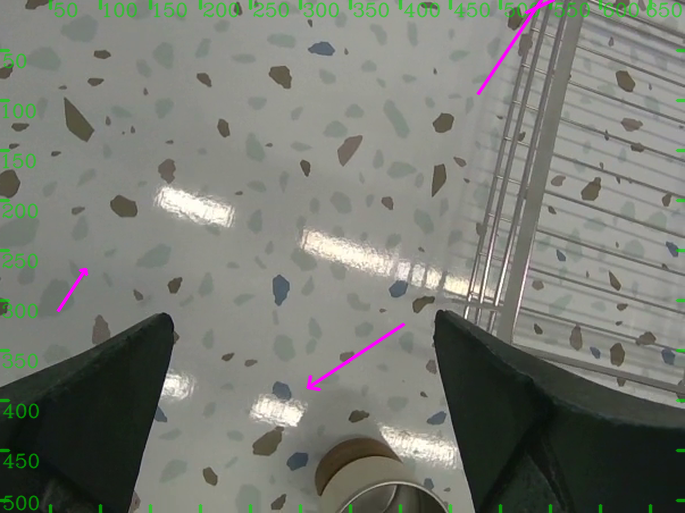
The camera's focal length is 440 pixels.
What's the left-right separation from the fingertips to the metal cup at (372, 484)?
3.3 cm to the right to line up with the metal cup at (372, 484).
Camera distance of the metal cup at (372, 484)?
It's 24.3 cm away.
